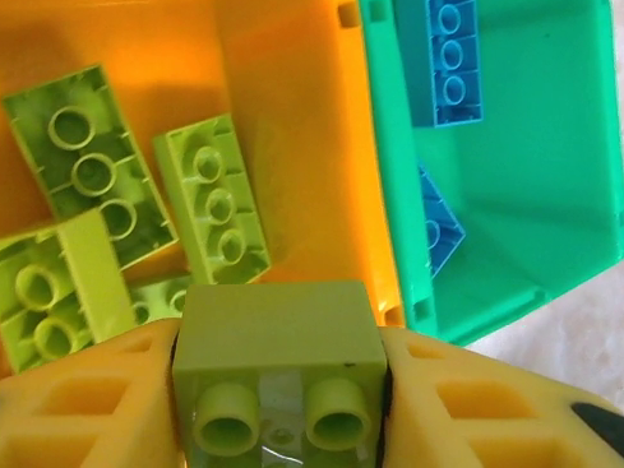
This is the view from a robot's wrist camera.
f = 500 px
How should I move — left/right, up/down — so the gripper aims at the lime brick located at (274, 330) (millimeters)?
1 millimetre to the left, 15 millimetres up
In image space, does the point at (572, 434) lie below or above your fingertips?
Below
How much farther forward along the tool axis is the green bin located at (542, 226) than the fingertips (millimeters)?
About 125 millimetres
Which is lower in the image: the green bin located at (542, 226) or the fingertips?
The fingertips
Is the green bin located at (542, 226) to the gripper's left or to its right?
Right
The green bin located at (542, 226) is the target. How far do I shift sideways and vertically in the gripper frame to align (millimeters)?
120 millimetres right, 53 millimetres down
